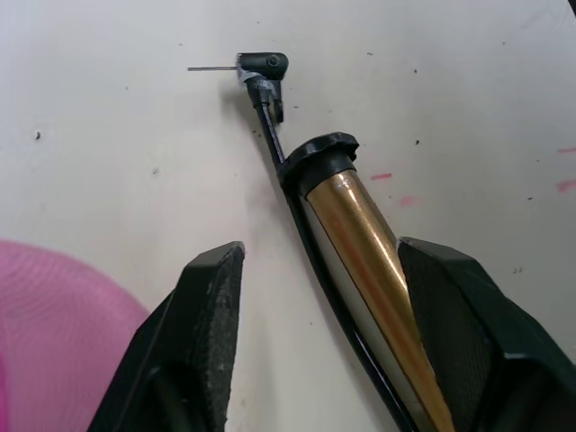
What's the depth to the pump located at column 359, row 271 in centimetres? Round it. Answer: approx. 15 cm
Depth of pixel column 329, row 317 from the viewer in centimetres? Round it. Answer: approx. 16 cm
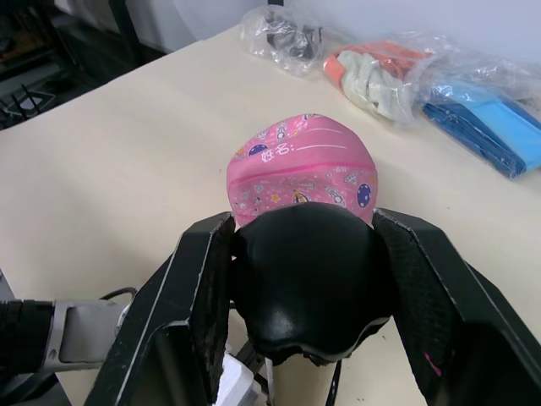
What's the depth to pixel column 292, row 28 in centimetres? Round it. Answer: approx. 68 cm
Depth of the ball located at column 301, row 173 from the viewer in centimetres? Round it. Answer: approx. 33 cm
